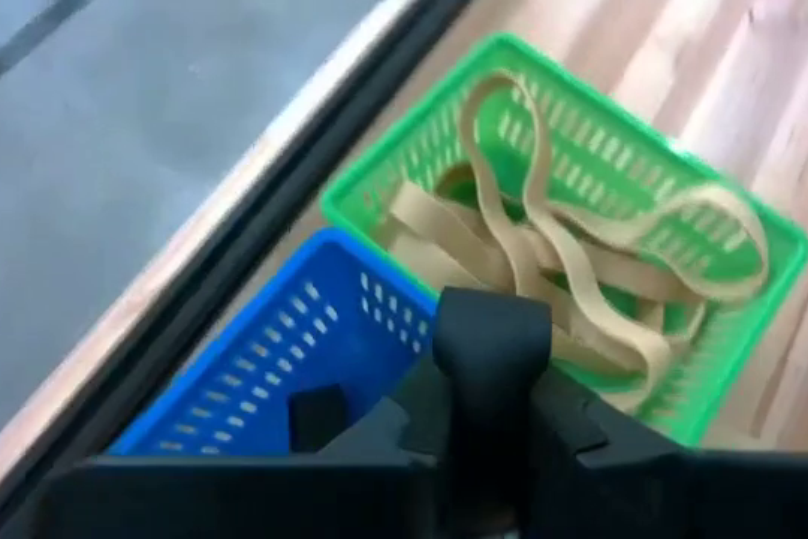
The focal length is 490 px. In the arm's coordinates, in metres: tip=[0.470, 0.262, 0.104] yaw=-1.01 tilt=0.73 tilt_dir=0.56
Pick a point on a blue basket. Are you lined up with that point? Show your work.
Blue basket: at (276, 391)
Going straight down, the gripper lands at: (480, 357)
Error right in the image: about -0.076 m
Error up in the image: about 0.007 m, after correcting for the viewing angle (in raw pixels, the point is below the landing spot)
Image right, in the arm's axes = (cos(yaw), sin(yaw)) = (cos(-1.01), sin(-1.01)) = (0.532, -0.847)
Image up, in the arm's axes = (-sin(yaw), cos(yaw)) = (0.847, 0.532)
Move = error right * image right + error up * image up = -0.076 * (0.532, -0.847) + 0.007 * (0.847, 0.532) = (-0.035, 0.068) m
Goal = tip + move = (0.470, 0.262) + (-0.035, 0.068) = (0.435, 0.330) m
Length of the move = sqrt((-0.035)^2 + 0.068^2) = 0.076 m
Lined up (within 0.02 m)? 0.076 >= 0.02, so no
